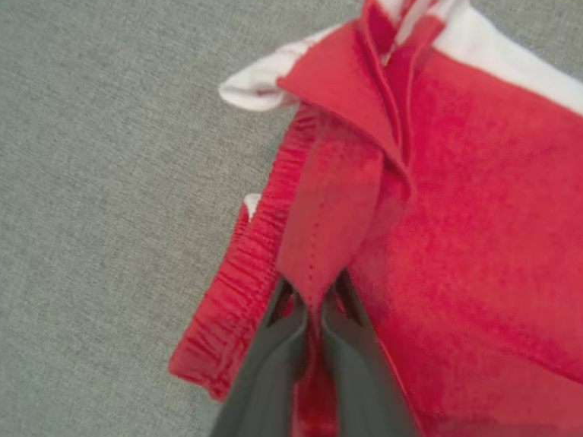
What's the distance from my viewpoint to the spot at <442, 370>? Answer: 0.145 m
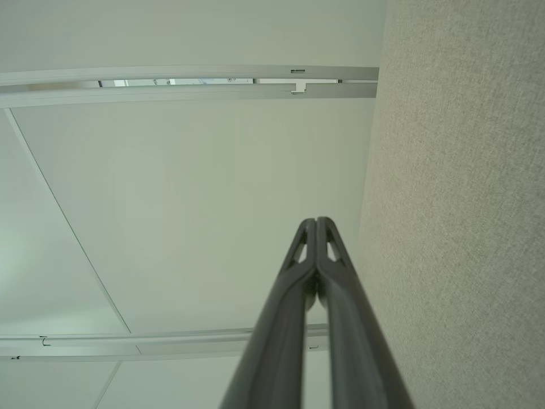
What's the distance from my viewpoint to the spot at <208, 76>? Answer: 0.733 m
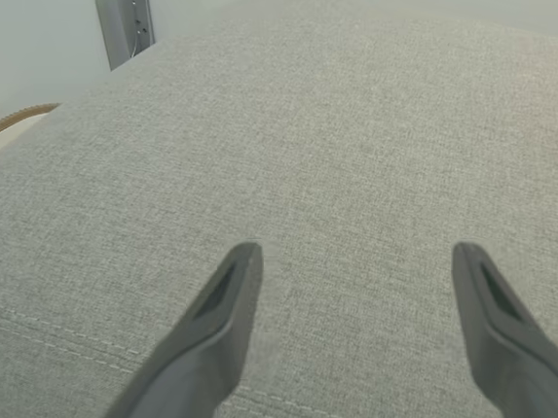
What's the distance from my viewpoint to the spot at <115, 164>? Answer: 0.276 m
